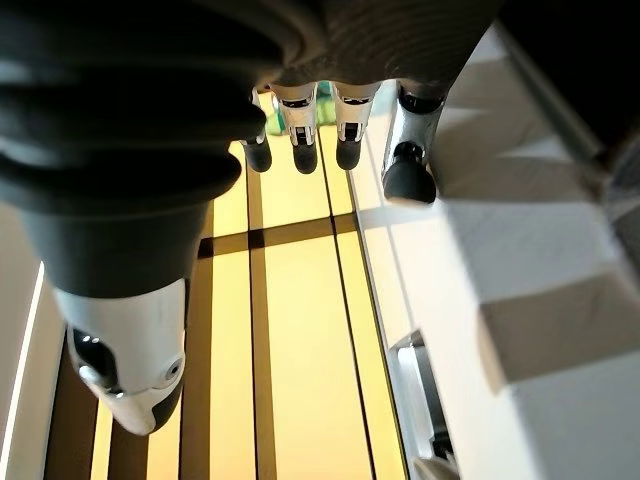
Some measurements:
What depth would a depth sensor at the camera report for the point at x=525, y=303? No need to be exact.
3 inches
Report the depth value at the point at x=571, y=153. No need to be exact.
3 inches
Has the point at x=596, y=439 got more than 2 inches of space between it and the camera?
yes
